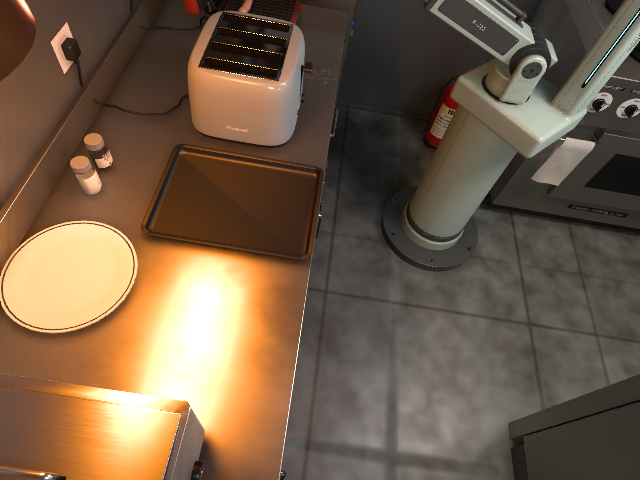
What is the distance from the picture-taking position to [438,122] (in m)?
2.315

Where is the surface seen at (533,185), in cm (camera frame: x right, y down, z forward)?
(100.3, -25.6, 202.3)

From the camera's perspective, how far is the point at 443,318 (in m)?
1.897

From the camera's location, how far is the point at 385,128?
8.250 feet

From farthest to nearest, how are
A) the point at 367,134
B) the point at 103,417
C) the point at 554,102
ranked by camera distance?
the point at 367,134
the point at 554,102
the point at 103,417

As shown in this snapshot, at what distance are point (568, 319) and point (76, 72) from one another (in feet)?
6.905

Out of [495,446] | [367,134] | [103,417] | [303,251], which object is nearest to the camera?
[103,417]

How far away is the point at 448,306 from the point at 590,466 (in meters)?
0.814

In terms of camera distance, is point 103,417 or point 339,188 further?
point 339,188

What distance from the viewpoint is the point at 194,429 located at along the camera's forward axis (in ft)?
2.041

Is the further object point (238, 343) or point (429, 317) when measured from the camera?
point (429, 317)

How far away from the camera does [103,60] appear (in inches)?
43.46

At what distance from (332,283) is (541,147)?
0.986 meters

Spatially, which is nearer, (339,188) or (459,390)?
(459,390)

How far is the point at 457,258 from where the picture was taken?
202.4cm

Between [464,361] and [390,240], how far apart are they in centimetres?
62.0

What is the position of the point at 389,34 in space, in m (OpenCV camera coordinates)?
(0.358, -1.060, 2.220)

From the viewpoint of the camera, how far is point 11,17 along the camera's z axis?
0.923 ft

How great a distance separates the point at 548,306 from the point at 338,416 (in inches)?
43.99

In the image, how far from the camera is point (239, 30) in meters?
1.059

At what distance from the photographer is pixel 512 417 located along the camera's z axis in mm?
1701

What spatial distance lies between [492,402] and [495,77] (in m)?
1.227

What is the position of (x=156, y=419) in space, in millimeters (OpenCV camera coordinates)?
(-208, 228, 548)
